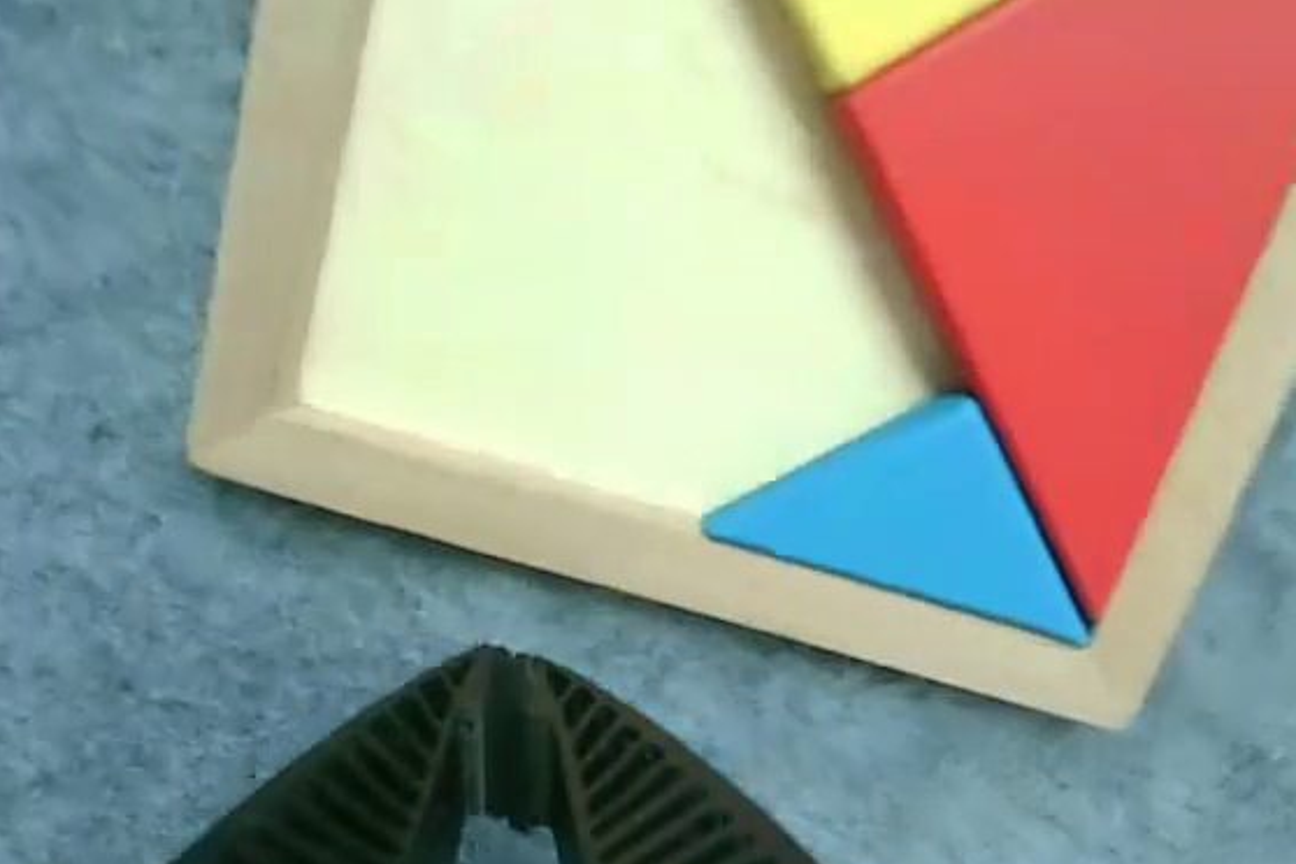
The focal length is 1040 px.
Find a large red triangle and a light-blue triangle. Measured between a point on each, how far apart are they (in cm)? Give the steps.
Large red triangle: pixel (1081, 161), depth ≈ 11.6 cm
Light-blue triangle: pixel (916, 509), depth ≈ 13.1 cm
Difference across the image ≈ 4.1 cm
Depth difference = 13.1 − 11.6 = 1.5 cm
Straight-line distance = √(difference across the image² + depth difference²) = √(4.1² + 1.5²) = 4.4 cm
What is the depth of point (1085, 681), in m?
0.138
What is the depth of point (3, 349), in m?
0.134
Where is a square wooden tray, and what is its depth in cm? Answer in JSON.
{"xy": [265, 433], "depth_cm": 13.4}
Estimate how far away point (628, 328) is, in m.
0.129
